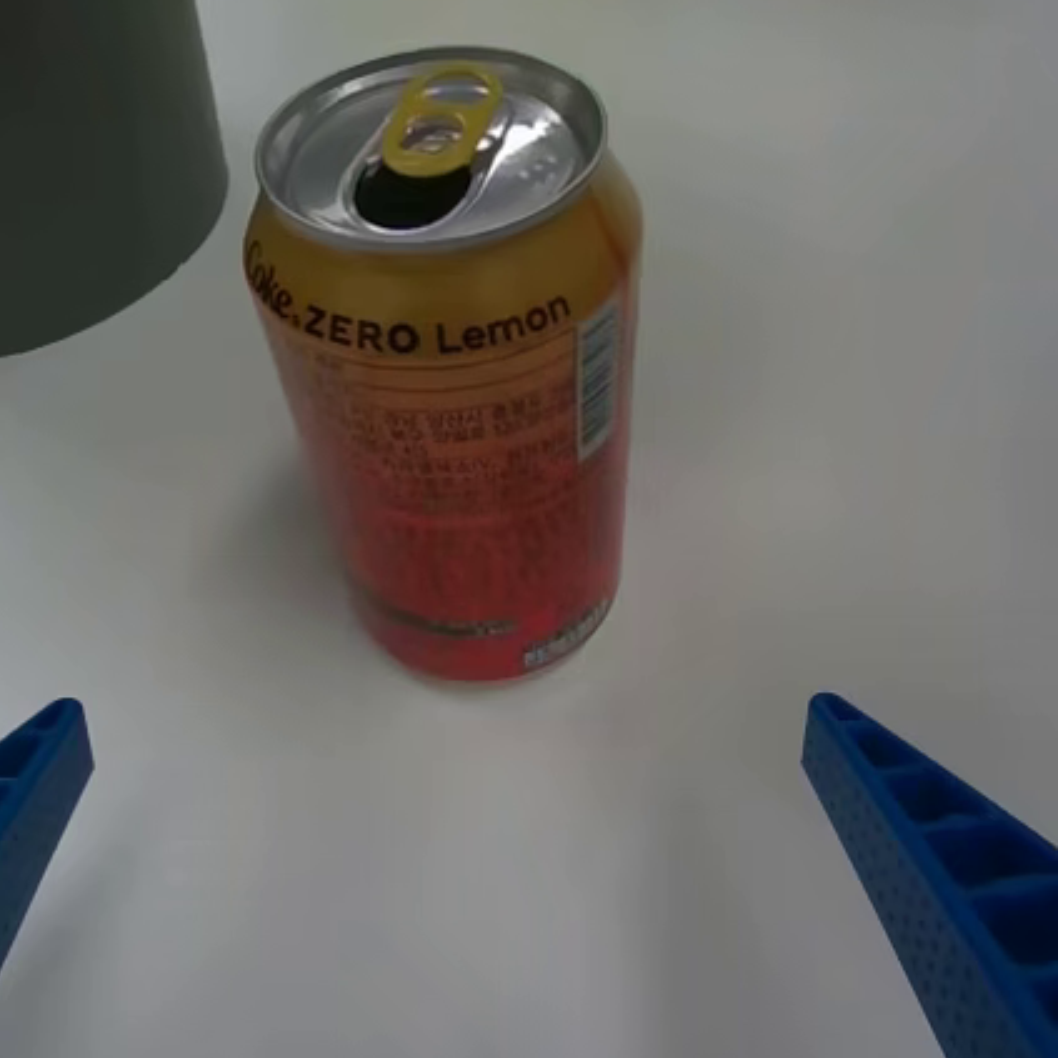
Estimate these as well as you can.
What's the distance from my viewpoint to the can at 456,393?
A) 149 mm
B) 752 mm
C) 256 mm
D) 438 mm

A

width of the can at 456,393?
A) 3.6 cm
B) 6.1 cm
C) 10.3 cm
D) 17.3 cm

B

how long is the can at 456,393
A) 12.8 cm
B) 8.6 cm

A

